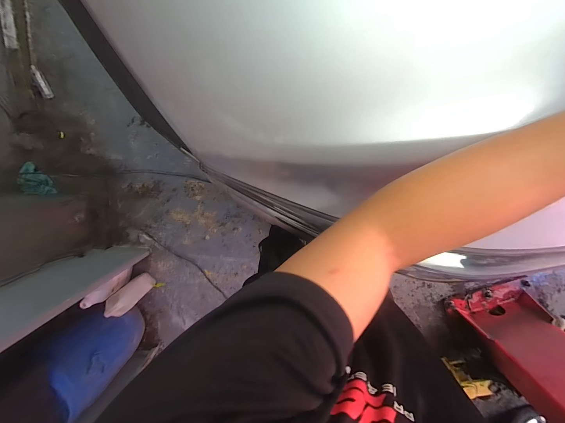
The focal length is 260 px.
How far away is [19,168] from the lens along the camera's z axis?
131.0 centimetres

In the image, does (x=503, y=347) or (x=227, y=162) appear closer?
(x=227, y=162)

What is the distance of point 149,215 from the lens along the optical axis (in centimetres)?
135.8

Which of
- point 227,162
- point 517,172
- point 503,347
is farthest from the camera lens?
point 503,347

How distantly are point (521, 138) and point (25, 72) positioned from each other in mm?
1886

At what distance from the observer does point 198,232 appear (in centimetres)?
137.8

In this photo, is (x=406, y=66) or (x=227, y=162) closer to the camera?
(x=227, y=162)

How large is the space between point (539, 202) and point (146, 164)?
1.486m

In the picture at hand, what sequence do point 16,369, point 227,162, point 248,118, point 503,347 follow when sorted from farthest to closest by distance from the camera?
1. point 503,347
2. point 16,369
3. point 227,162
4. point 248,118

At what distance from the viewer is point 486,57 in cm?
48.8

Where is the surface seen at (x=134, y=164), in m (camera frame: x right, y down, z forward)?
(-0.771, -0.244, 1.336)

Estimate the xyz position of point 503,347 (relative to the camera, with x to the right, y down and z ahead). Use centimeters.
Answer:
(96.3, 59.4, 111.5)

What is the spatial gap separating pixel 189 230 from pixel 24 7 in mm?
1298

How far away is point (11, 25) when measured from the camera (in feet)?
3.972

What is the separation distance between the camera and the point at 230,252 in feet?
4.461

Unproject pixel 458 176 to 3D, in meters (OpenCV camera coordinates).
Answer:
(0.135, -0.027, 0.196)

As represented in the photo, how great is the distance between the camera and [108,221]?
4.407 ft

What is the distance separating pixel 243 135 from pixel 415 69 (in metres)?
0.440

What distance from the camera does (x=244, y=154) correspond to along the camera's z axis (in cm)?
38.1

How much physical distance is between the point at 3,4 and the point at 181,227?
1.297 meters

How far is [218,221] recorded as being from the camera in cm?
136.1

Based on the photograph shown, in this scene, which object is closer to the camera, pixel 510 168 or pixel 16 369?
pixel 510 168

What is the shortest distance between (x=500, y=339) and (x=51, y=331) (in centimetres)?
197.6
